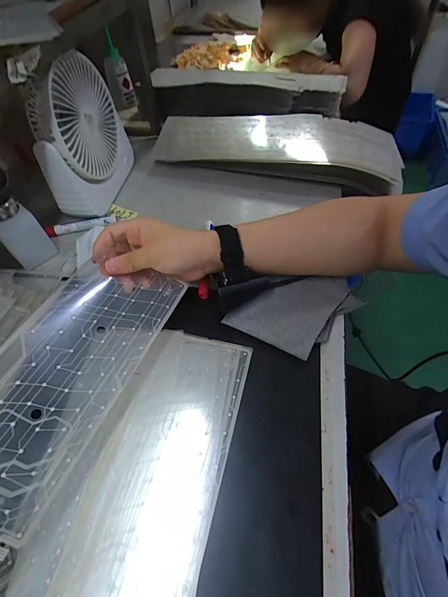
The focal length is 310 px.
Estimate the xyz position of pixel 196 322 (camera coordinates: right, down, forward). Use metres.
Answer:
(-0.034, 0.030, 0.388)

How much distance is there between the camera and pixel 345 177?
0.515 metres

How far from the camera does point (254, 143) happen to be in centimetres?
55.6

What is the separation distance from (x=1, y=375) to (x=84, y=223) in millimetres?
302

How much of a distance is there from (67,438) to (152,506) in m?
0.097

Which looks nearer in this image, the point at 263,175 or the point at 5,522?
the point at 5,522

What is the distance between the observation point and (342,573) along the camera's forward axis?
241mm

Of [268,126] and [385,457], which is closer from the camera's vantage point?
[385,457]

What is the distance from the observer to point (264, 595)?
0.771ft

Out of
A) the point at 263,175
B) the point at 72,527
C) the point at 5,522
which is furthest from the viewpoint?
the point at 263,175

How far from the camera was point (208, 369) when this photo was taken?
34.8 cm

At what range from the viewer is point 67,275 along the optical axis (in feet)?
1.485

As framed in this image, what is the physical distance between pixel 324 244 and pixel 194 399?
9.27 inches

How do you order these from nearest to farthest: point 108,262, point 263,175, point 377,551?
point 108,262 → point 377,551 → point 263,175

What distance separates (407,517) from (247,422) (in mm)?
238

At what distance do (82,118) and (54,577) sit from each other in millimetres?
543

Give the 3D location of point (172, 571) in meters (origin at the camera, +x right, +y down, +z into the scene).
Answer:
(-0.041, 0.217, 0.245)

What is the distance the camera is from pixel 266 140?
553 mm

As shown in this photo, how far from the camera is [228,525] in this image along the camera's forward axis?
261mm

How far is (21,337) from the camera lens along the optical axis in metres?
0.282

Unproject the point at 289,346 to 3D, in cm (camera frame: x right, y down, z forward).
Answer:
(7.5, 5.4, 34.9)

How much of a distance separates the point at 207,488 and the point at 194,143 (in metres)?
0.543

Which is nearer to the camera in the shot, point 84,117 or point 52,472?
point 52,472
